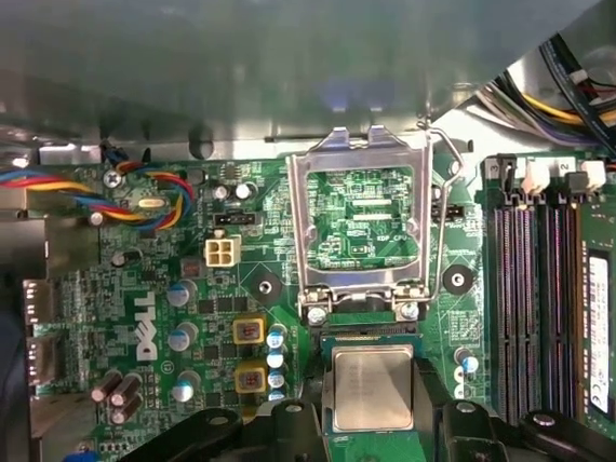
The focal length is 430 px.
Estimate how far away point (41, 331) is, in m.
0.161
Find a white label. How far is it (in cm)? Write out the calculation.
Position in the image: (599, 284)
Endpoints: (599, 258), (599, 408)
Apparent span = 408 - 258 = 150 px
Real span ~ 5.4 cm
Distance from the camera = focal length * real span / apparent span = 430 * 5.4 / 150 = 15.5 cm
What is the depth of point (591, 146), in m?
0.173
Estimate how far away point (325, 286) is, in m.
0.162
